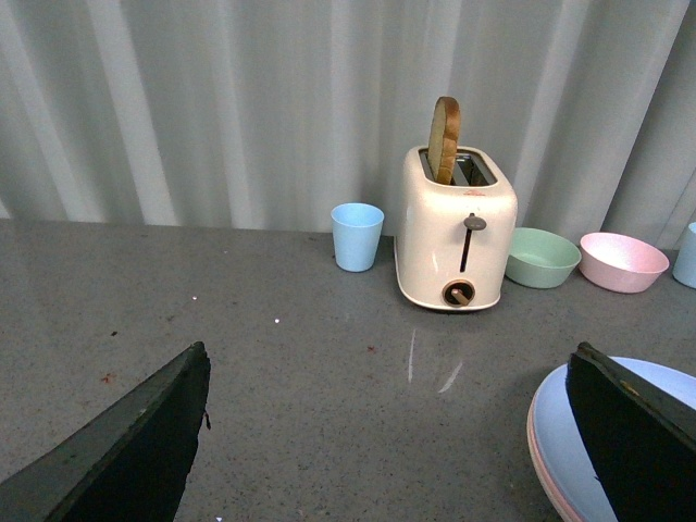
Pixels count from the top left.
[request] From this vantage point, how far off is the surface at column 334, row 60? Answer in m. Leave out the unit.
[reply] 0.611
[request] How much distance separates the camera from the cream toaster @ column 456, row 231? Answer in m. Leave out the unit.
[reply] 0.503
[request] The cream toaster @ column 456, row 231 is how far from the surface at column 384, row 100? Answer in m. Leave out the unit.
[reply] 0.286
[request] Roughly how far is the surface at column 334, row 60 from the surface at column 298, row 311 in the actual scene? Answer in m. Leave out the unit.
[reply] 0.356
[request] Between the surface at column 384, row 100 and the surface at column 298, row 311, what's closest to the camera?
[reply] surface at column 298, row 311
[request] Estimate how far from the lens the surface at column 420, row 45 is. Answer in m. Leave out the unit.
[reply] 0.613
[request] In this photo, does the surface at column 653, row 95 lie less than 0.3m from the point the shot was taken from? (Y/N)
[reply] N
[request] Depth estimate for the surface at column 521, row 122, please. Answer in m. Leave out the unit.
[reply] 0.656
